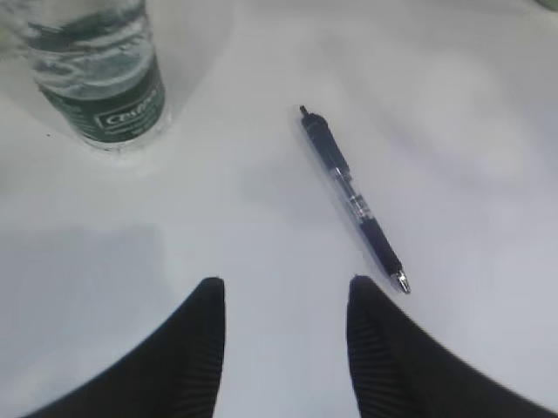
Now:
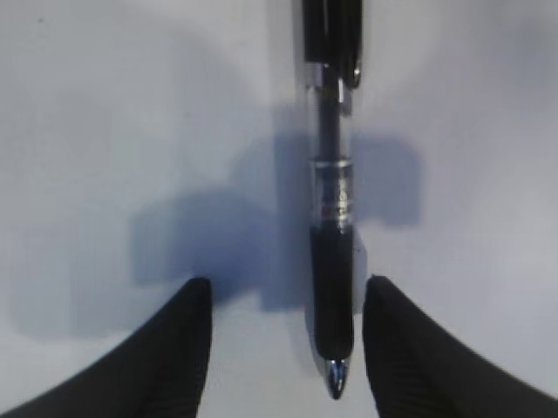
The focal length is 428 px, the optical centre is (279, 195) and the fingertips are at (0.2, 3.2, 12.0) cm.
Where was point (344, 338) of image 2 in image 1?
[395, 261]
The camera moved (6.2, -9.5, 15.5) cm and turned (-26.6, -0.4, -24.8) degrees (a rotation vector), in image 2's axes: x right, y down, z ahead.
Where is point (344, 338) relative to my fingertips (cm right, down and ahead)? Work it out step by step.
Same point in image 1: (395, 261)
Lens distortion: small
Without the rotation = (395, 261) rotated by (26.6, 0.4, 24.8) degrees = (404, 109)
Disparity in y = 109 − 338 = -229 px
Pixels from centre = 109 − 195 = -86 px
Depth = (focal length × move down − pixels from centre × move ahead) / disparity = (428 × (-9.5) − (-86) × 15.5) / (-229) = (-4066 − (-1333)) / (-229) = -2733 / (-229) = 11.9 cm
Right of the camera = (x − centre x) × depth / focal length = (344 − 279) × 11.9 / 428 = 1.8 cm
Down from the camera = (y − centre y) × depth / focal length = (338 − 195) × 11.9 / 428 = 4.0 cm
Offset = (right, down, depth) − fingertips = (1.8, 4.0, 11.9) − (0.2, 3.2, 12.0) = (1.6, 0.8, -0.1) cm
Between the fingers? yes
